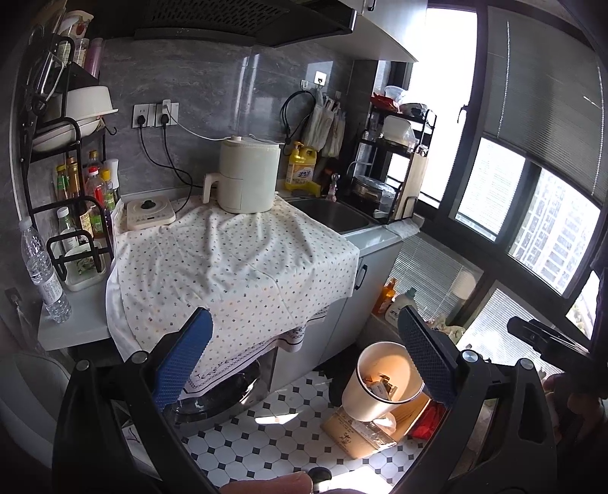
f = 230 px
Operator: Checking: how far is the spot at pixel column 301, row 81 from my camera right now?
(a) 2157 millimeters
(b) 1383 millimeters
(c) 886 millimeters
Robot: c
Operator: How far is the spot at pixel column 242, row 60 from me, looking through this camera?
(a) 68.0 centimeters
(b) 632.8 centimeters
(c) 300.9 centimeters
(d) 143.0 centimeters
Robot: a
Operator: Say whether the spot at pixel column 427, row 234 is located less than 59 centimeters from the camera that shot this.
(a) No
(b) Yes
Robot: a
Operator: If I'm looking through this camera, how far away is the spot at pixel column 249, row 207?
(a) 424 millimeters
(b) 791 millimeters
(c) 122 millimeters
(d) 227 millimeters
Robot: b
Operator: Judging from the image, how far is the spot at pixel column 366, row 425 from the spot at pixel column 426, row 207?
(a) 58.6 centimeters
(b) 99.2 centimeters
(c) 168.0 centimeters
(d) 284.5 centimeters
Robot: b
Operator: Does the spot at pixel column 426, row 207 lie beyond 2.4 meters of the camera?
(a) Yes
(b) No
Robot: b
